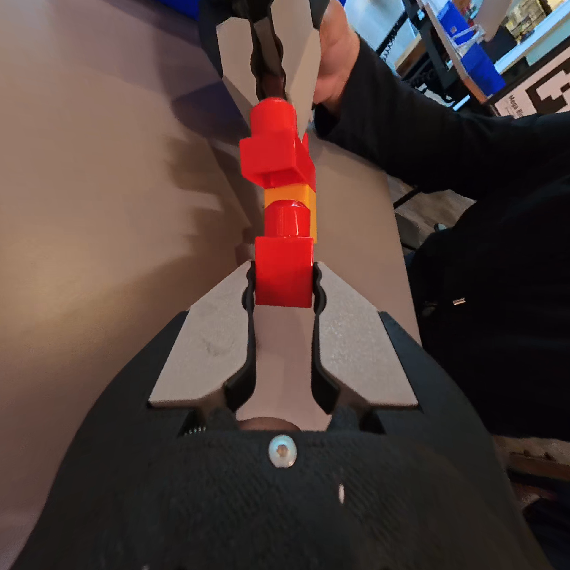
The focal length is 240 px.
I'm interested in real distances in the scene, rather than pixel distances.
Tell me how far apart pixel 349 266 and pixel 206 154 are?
0.17 meters

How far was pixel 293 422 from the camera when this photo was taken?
0.535ft

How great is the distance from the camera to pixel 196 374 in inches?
2.75

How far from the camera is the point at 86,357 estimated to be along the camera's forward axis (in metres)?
0.12

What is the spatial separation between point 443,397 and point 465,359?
34.9cm

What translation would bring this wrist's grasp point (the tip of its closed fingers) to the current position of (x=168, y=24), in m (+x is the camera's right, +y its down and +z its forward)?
(-0.118, -0.249, 0.089)

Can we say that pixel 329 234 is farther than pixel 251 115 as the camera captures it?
Yes

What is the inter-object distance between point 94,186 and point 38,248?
5.1 cm

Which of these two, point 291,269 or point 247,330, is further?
point 291,269

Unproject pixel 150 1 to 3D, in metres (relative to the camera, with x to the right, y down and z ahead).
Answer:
(-0.136, -0.286, 0.241)

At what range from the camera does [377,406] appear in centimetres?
6.2

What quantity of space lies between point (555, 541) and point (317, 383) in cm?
31.8

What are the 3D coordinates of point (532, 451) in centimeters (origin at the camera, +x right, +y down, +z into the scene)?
(166.1, 111.8, 160.4)

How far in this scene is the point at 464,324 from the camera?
0.34 meters

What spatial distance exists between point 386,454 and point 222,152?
0.24 meters

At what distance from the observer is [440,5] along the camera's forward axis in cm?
238.0

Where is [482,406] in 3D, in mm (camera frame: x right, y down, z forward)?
(269, 165, 325)

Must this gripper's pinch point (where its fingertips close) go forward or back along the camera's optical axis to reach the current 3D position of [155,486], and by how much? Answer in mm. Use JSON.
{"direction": "back", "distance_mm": 108}

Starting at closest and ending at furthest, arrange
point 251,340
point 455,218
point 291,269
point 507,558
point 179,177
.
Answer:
point 507,558 → point 251,340 → point 291,269 → point 179,177 → point 455,218

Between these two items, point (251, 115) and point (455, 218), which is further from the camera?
point (455, 218)

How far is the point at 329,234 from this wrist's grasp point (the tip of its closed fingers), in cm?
11.9

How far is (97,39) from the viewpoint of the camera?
0.19m

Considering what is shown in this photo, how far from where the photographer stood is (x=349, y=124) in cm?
29.6

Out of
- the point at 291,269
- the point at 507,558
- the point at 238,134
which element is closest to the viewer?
the point at 507,558

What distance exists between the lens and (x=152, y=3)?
242 millimetres

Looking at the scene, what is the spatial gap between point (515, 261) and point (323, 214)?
262mm

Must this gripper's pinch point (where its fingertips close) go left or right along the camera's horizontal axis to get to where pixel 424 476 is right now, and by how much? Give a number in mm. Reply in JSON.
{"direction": "right", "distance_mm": 27}
